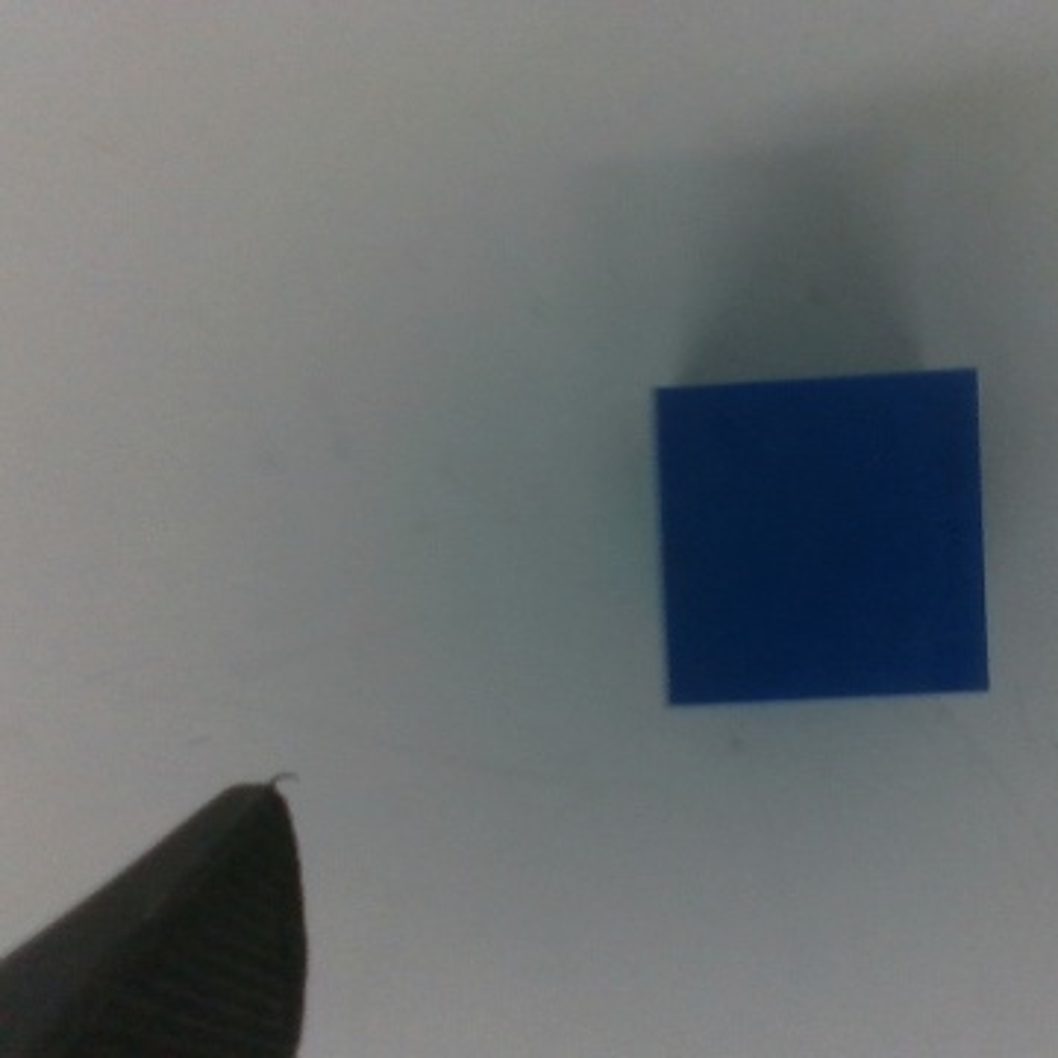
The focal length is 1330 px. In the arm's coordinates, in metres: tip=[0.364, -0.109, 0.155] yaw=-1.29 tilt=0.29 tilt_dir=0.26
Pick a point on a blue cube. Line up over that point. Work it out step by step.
Blue cube: pixel (818, 468)
Where the gripper would land: (683, 681)
Offset right in the picture ≈ 0.022 m
Offset up in the picture ≈ 0.033 m
Picture right, in the arm's axes = (cos(yaw), sin(yaw)) = (cos(-1.29), sin(-1.29)) = (0.277, -0.961)
Picture up, in the arm's axes = (-sin(yaw), cos(yaw)) = (0.961, 0.277)
Move = offset right × picture right + offset up × picture up = 0.022 × (0.277, -0.961) + 0.033 × (0.961, 0.277) = (0.038, -0.012) m
Goal = tip + move = (0.364, -0.109) + (0.038, -0.012) = (0.402, -0.121) m
Distance to move = √(0.038² + (-0.012)²) = 0.040 m
Already lined up (within 0.02 m)? 0.040 ≥ 0.02, so no
